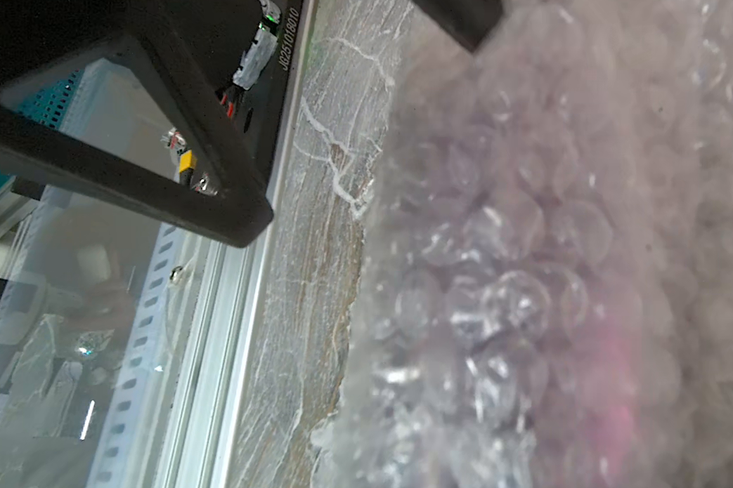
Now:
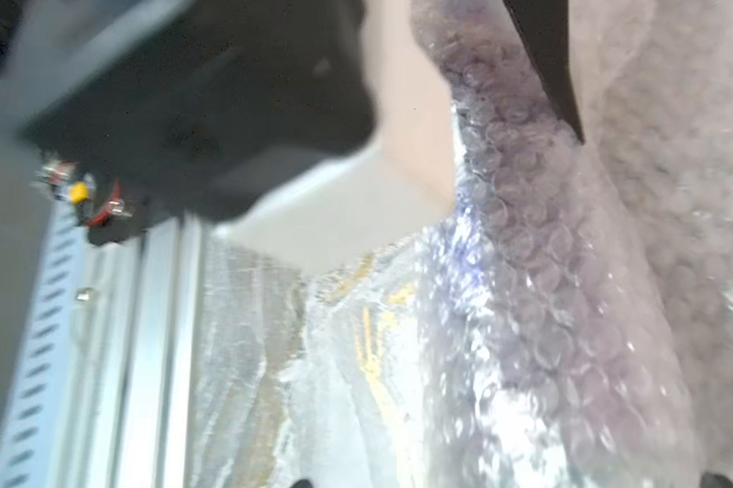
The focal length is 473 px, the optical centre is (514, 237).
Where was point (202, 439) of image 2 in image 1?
[237, 483]
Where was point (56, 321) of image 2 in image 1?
[158, 294]
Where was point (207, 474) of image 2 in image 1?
out of view
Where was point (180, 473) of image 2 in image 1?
out of view
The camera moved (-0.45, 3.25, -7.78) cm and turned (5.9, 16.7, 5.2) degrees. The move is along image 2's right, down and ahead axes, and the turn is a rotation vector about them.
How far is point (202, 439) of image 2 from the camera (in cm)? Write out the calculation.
Same point in image 1: (237, 483)
Lens distortion: small, but non-square pixels can throw off triangulation
Depth ≈ 21.5 cm
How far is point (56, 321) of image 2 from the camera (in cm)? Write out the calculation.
Same point in image 1: (158, 294)
Lens distortion: small
Corrected for the turn = (158, 294) rotated by (-5.9, -16.7, -5.2) degrees = (-132, 426)
Parallax in x = -132 − 56 = -188 px
Pixels from centre = -132 − 514 = -646 px
Depth = (focal length × move right − pixels from centre × move ahead) / parallax = (473 × (-0.45) − (-646) × (-7.78)) / (-188) = (-212.85 − 5025.88) / (-188) = -5238.73 / (-188) = 27.9 cm
